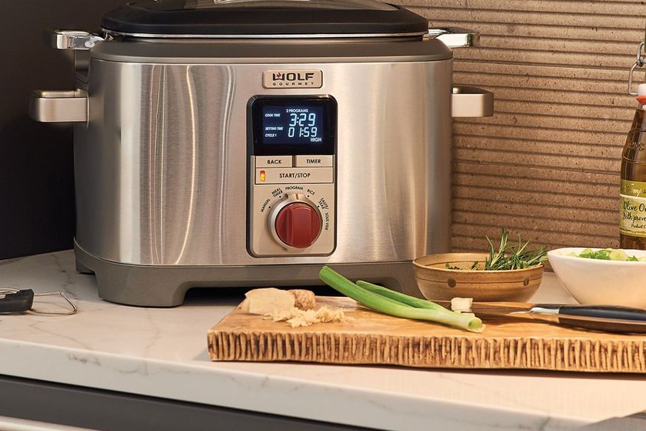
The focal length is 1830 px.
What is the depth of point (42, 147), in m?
1.997
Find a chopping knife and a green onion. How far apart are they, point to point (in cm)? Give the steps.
Chopping knife: at (582, 315), depth ≈ 151.4 cm
Green onion: at (398, 303), depth ≈ 157.7 cm
Offset across the image ≈ 15.0 cm
Depth offset = 157.7 - 151.4 = 6.3 cm
Total distance = √(offset across the image² + depth offset²) = √(15.0² + 6.3²) = 16.3 cm
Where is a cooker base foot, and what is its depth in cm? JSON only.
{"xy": [223, 276], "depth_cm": 170.2}
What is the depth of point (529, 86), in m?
1.960
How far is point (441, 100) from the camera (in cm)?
174.0
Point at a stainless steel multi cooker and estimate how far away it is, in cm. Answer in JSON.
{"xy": [260, 138], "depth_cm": 168.9}
